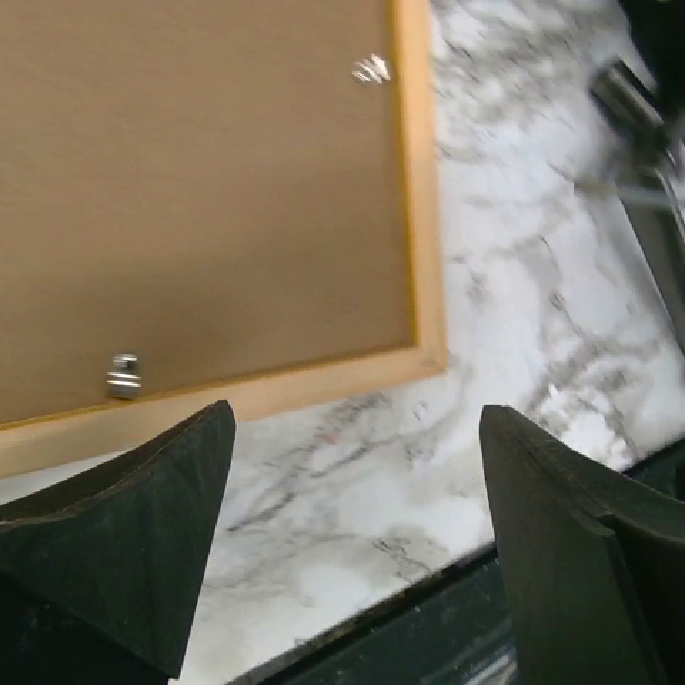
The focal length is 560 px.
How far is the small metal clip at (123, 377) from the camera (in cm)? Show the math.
Real size: about 1.5 cm
Opposite edges: (123, 353), (123, 398)
Apparent size = 398 - 353 = 45 px
Distance from the camera = focal length * real size / apparent size = 560 * 1.5 / 45 = 18.7 cm
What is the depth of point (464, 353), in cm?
28.2
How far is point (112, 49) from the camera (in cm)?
17.4
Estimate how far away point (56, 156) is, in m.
0.169
